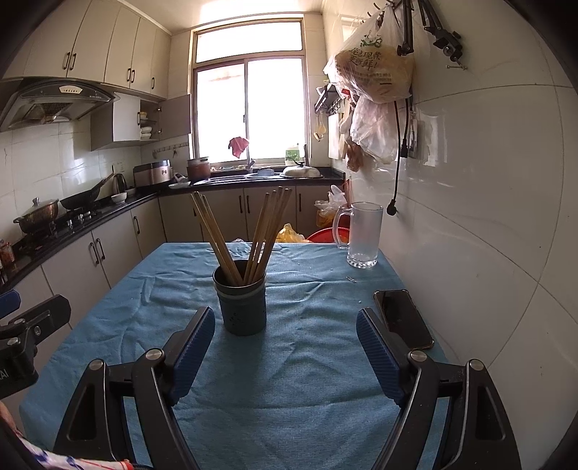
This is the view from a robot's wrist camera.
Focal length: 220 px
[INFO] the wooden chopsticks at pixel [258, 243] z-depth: 36 centimeters
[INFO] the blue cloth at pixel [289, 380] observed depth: 26 centimeters
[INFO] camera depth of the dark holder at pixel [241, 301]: 31 centimeters
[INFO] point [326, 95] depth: 120 centimeters
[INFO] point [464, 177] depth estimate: 34 centimeters
